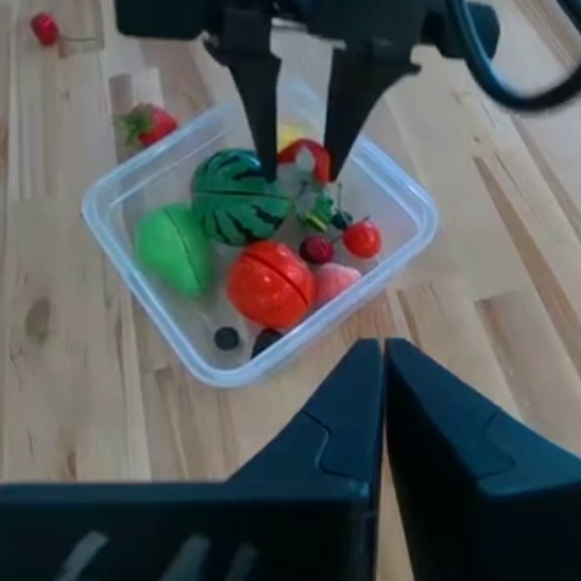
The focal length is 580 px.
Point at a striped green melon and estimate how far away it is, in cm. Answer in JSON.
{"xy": [241, 203], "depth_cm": 36.3}
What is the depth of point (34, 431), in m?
0.356
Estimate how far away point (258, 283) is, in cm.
34.9
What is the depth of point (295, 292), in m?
0.349
